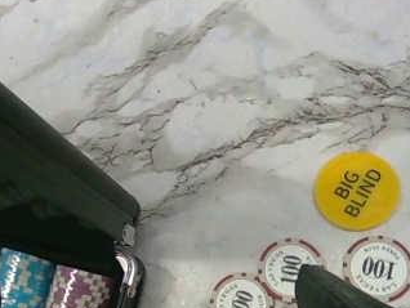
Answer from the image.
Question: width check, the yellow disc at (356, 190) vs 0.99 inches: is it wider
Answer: yep

